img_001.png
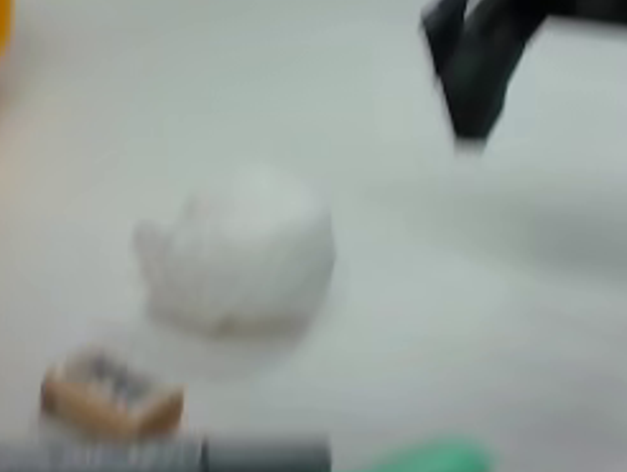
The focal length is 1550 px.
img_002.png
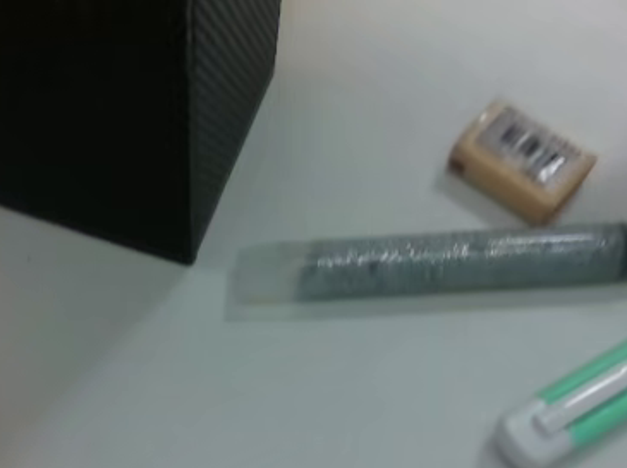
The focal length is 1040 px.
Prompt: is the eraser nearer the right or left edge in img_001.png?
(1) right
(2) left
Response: 2

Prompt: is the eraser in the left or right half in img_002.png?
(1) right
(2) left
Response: 1

